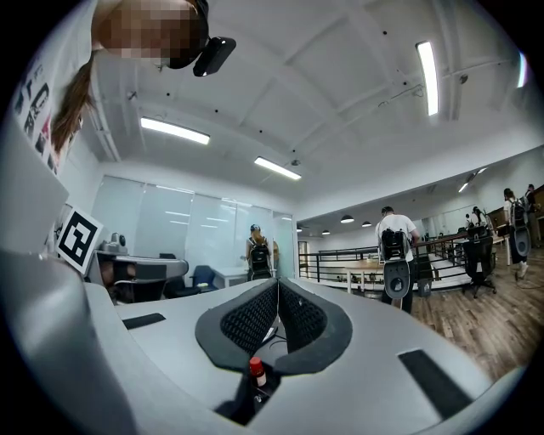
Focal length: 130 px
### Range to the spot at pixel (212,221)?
2.766 metres

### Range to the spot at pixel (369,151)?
2.735 metres

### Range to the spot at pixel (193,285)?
1.946 metres

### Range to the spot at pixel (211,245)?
2.600 metres

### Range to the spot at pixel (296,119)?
2.368 metres

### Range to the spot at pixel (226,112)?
2.119 metres

